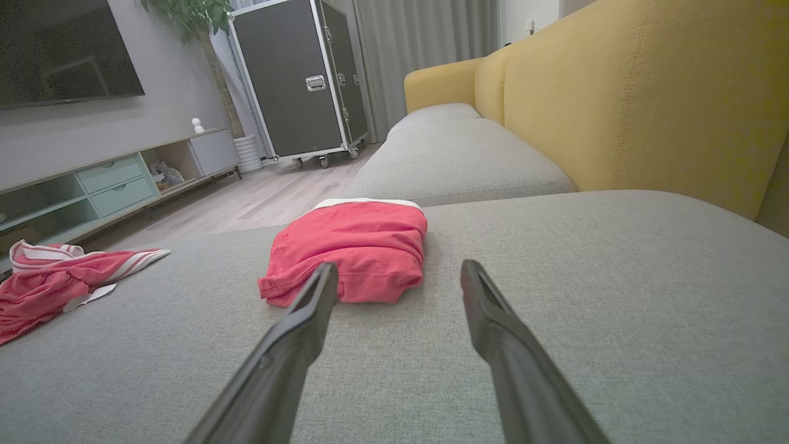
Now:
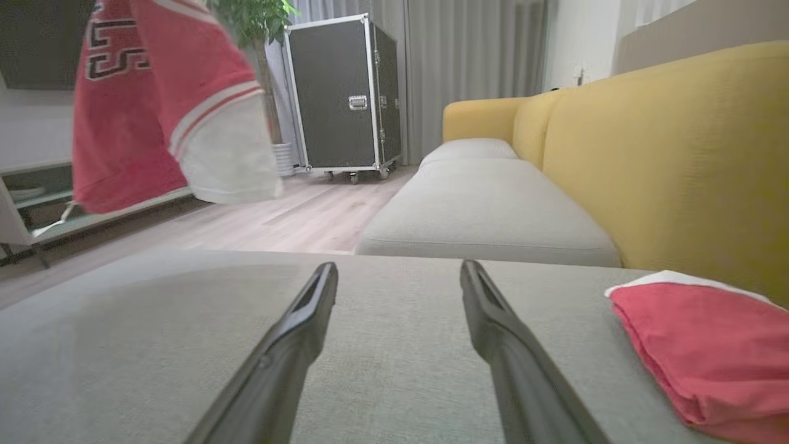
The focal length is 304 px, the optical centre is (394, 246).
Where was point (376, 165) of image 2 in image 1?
[344, 145]
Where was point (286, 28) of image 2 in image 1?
[229, 15]
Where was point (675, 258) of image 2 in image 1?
[619, 177]
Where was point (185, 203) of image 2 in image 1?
[155, 210]
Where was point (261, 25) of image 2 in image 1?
[203, 15]
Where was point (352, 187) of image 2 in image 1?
[323, 171]
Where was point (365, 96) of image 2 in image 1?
[322, 76]
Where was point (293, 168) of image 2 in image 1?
[261, 160]
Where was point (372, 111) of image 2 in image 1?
[332, 90]
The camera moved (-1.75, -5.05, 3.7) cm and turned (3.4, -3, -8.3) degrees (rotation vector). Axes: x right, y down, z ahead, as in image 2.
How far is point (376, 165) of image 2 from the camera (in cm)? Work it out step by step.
In image 1: (344, 145)
Lens distortion: small
Corrected for the turn = (344, 145) rotated by (-3.4, 3, 8.3) degrees = (374, 160)
Shift in y = 160 - 165 = -5 px, too small to triangulate
Depth ~ 276.9 cm
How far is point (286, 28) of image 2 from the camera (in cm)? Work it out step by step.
In image 1: (229, 15)
Lens distortion: small
Corrected for the turn = (229, 15) rotated by (-3.4, 3, 8.3) degrees = (287, 29)
Shift in x = 287 - 286 = 1 px, too small to triangulate
Depth ~ 247.6 cm
